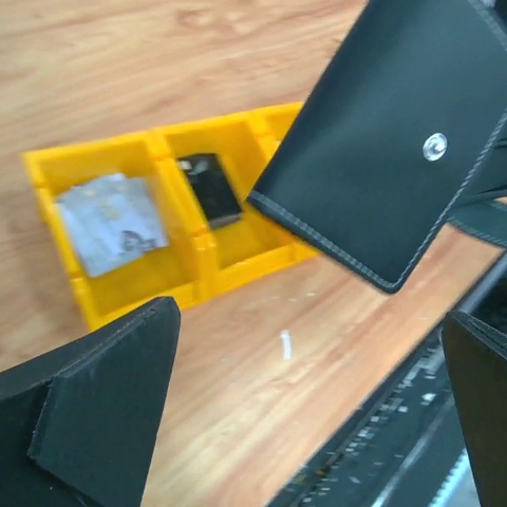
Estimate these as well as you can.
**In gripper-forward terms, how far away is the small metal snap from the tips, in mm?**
49 millimeters

